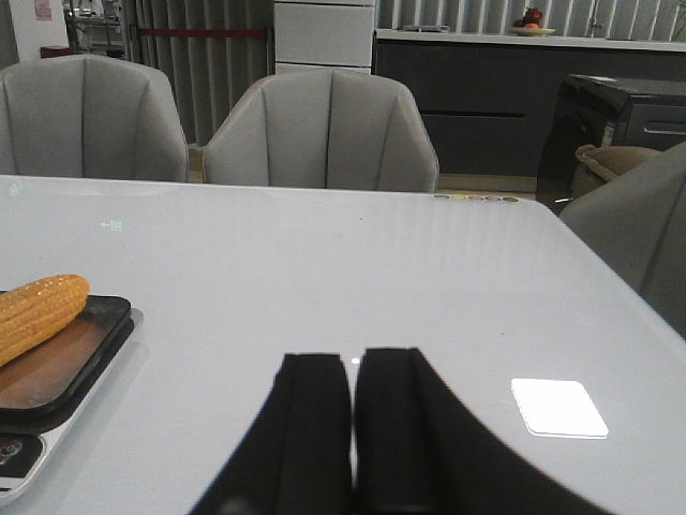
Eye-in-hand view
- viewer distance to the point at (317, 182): 116 centimetres.
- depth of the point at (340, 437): 9 centimetres.
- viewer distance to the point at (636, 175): 75 centimetres.
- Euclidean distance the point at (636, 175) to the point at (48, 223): 80 centimetres.
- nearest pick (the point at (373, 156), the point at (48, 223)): The point at (48, 223).
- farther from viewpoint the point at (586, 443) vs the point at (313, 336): The point at (313, 336).
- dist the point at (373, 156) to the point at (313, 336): 69 centimetres.
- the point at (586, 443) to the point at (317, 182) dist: 86 centimetres.
